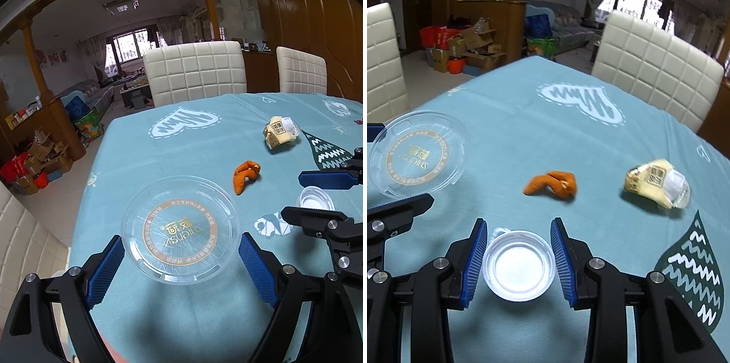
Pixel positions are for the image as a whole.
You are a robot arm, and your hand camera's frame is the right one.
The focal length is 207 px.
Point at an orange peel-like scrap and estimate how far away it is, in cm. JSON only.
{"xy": [553, 184], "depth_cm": 19.7}
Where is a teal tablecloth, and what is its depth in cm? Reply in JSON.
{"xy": [586, 129], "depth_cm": 29.2}
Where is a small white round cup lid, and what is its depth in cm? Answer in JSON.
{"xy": [519, 266], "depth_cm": 10.9}
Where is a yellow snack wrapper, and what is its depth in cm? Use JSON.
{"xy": [658, 184], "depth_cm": 19.3}
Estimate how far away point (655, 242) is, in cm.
18.0
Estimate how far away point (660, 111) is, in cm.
38.5
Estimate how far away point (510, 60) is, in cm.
202.6
